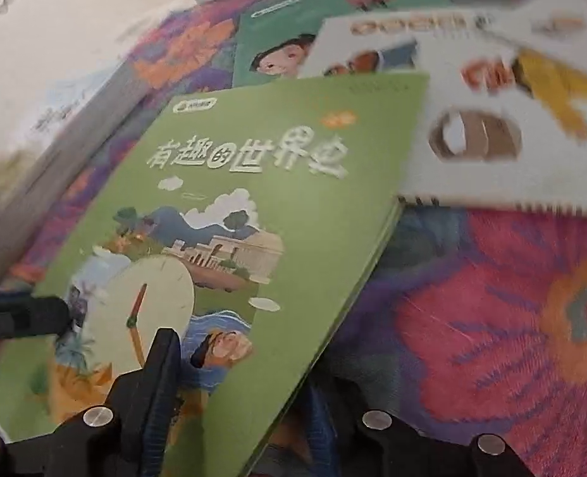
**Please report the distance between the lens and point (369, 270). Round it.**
0.12 m

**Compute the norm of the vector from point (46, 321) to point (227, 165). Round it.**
0.11 m

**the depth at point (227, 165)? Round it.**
0.18 m

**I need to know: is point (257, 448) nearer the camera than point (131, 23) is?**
yes

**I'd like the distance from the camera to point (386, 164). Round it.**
0.14 m

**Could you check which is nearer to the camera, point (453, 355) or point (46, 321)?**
point (453, 355)

